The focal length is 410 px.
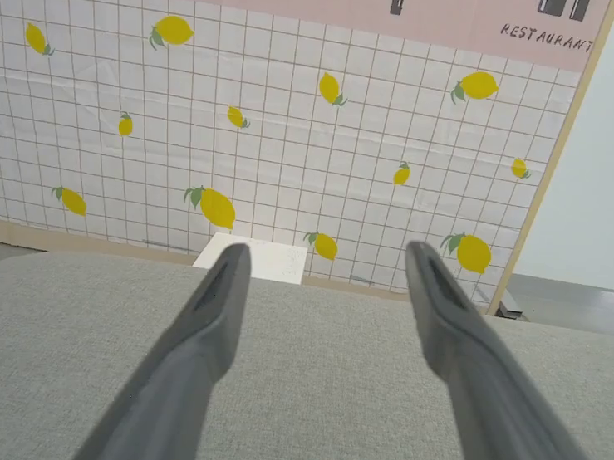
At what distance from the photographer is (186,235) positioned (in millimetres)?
992

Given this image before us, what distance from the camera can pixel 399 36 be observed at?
0.765 m

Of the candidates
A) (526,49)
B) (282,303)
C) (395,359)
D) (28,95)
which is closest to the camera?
(395,359)

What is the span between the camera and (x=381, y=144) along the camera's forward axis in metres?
0.853

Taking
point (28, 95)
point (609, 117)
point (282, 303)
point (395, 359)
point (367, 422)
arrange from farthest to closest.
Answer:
point (609, 117), point (28, 95), point (282, 303), point (395, 359), point (367, 422)

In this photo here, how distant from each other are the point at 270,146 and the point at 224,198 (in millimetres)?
164

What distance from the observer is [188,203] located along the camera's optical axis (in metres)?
0.952

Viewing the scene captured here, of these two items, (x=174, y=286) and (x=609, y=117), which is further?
(x=609, y=117)

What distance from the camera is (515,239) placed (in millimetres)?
913

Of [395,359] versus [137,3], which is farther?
[137,3]

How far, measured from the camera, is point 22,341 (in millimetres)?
315

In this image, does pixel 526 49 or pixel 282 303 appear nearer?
pixel 282 303

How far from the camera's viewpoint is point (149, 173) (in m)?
0.927

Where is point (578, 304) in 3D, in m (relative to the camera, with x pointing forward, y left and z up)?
(1.181, -0.796, -0.218)

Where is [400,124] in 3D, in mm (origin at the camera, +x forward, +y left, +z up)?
(833, -191, 216)

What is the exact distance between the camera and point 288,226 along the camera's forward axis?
3.127 ft

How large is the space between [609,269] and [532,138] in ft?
1.899

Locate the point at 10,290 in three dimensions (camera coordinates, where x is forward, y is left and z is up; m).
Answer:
(0.375, 0.274, -0.056)

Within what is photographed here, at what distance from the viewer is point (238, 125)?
0.862 meters

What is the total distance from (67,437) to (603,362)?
1.495ft

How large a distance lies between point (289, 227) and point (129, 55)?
19.21 inches

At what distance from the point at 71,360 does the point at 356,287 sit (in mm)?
761

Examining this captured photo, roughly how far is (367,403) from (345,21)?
0.695 meters
